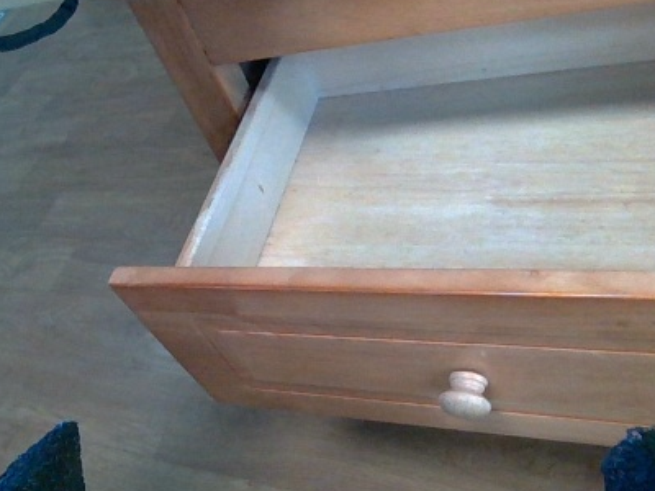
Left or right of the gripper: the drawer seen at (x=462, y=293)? Right
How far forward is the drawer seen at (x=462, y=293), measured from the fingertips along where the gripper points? 16.1 cm
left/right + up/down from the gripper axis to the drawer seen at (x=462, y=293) 6.6 cm to the right and 6.4 cm down
